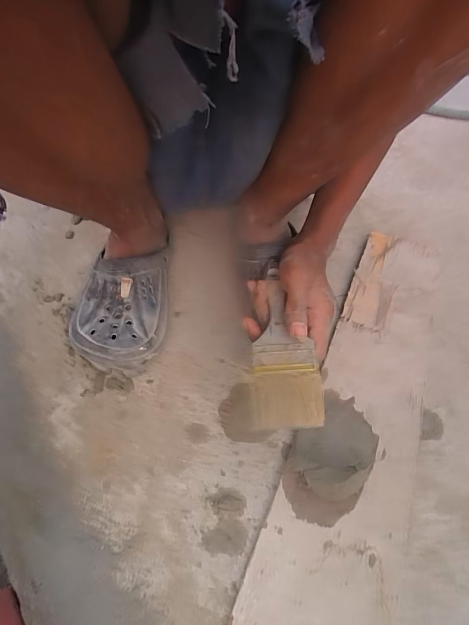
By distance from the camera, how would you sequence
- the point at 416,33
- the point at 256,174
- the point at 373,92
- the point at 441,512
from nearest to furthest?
the point at 416,33 < the point at 373,92 < the point at 441,512 < the point at 256,174

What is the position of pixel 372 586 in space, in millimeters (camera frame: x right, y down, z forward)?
(110, 219, 285)

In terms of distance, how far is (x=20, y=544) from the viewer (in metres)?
0.311

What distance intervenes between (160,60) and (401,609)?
0.418 metres

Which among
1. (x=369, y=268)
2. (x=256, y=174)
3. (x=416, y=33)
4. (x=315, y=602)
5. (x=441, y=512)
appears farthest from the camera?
(x=369, y=268)

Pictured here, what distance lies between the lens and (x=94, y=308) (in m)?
0.421

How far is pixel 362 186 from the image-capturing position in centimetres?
40.0

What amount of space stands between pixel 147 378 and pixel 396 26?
1.203ft

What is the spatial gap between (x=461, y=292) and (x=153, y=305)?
395 mm

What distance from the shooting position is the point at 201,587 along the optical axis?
29.3 centimetres

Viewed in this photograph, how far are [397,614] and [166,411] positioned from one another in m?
0.260

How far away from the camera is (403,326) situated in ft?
1.415

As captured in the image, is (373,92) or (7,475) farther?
(7,475)

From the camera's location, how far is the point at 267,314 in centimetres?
37.8

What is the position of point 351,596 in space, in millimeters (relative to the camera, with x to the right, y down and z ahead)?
(92, 224, 282)

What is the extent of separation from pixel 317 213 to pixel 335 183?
1.41 inches

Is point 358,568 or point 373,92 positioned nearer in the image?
point 373,92

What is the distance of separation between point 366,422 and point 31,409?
35.7 centimetres

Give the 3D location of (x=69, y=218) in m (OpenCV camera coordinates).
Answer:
(-0.263, -0.150, 0.570)

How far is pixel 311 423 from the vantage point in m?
0.294

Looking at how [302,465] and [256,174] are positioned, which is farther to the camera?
[256,174]

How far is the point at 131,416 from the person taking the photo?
38.2 centimetres

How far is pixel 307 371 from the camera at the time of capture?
0.320 m
